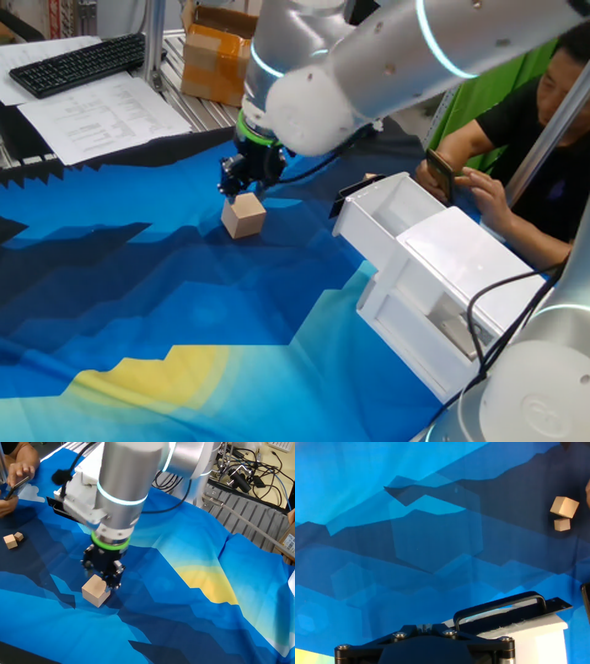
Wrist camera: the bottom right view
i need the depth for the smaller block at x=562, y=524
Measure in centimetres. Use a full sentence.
From where the picture was taken, the smaller block at x=562, y=524 is about 53.6 cm away.

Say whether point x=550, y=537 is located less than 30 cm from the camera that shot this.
no

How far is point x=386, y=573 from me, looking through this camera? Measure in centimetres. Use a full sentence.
From the lens, point x=386, y=573 is about 52.6 cm away.

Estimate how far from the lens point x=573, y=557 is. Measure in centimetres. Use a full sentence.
Relative to the camera, point x=573, y=557 sits at a depth of 57.6 cm.

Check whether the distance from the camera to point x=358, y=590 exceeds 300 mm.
yes

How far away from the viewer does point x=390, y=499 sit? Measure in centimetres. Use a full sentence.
Point x=390, y=499 has a depth from the camera of 49.4 cm.

